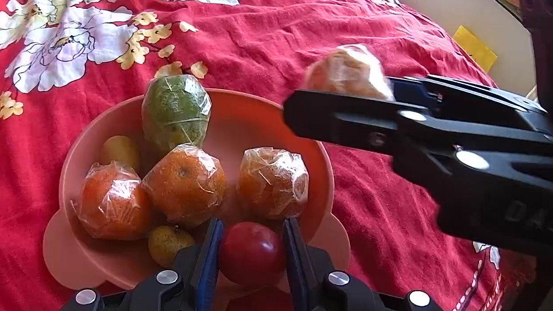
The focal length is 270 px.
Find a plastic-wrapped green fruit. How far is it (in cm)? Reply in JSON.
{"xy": [176, 115], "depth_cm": 14.0}
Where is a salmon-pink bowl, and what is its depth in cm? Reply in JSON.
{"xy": [85, 154], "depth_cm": 14.2}
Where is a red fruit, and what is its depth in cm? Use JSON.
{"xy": [252, 255], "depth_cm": 10.1}
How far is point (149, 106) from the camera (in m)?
0.140
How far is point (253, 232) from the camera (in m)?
0.107
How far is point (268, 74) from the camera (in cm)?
21.0
